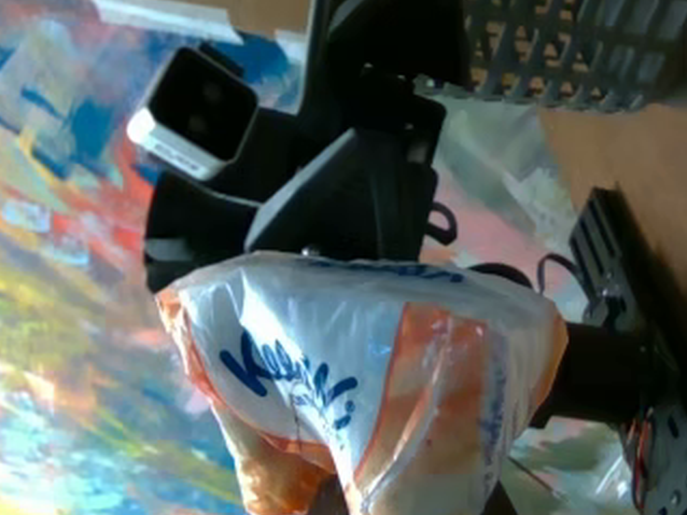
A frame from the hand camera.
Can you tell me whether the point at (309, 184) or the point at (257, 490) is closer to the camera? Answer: The point at (257, 490).
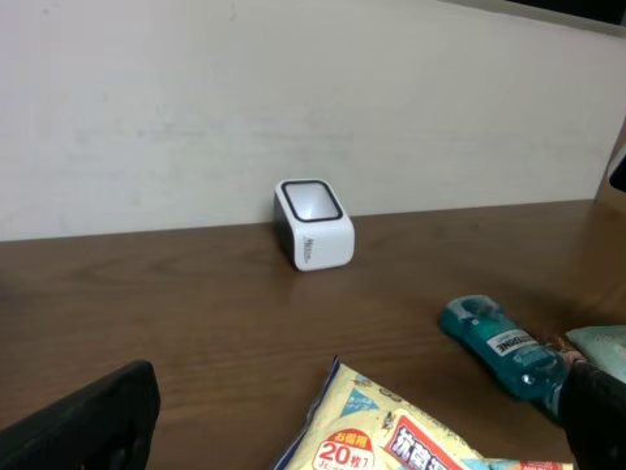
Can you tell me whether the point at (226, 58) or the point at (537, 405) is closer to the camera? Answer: The point at (537, 405).
